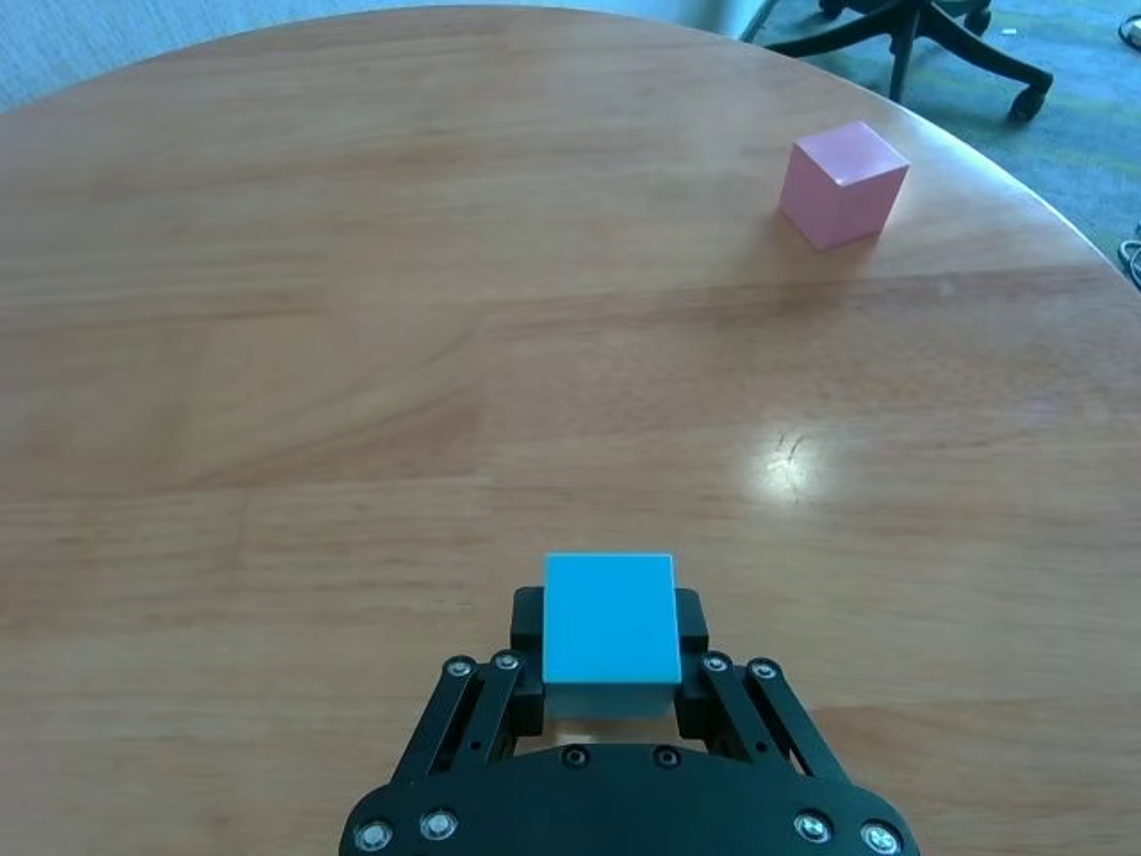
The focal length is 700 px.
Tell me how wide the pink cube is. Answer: 4.7 cm.
